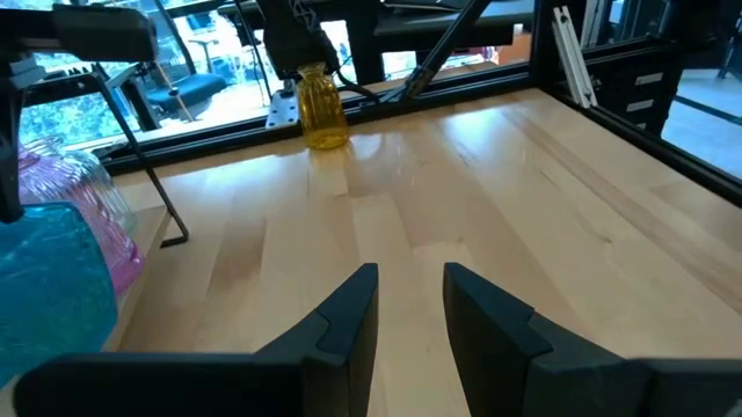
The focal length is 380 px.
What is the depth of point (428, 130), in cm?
52.4
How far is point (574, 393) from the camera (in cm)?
4.7
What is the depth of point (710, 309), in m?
0.25
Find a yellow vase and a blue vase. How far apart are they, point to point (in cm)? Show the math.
Yellow vase: pixel (318, 97), depth ~ 48.9 cm
Blue vase: pixel (58, 297), depth ~ 22.2 cm
Difference across the image ~ 23.1 cm
Depth difference = 48.9 - 22.2 = 26.7 cm
Straight-line distance = sqrt(difference across the image**2 + depth difference**2) = sqrt(23.1**2 + 26.7**2) = 35.3 cm
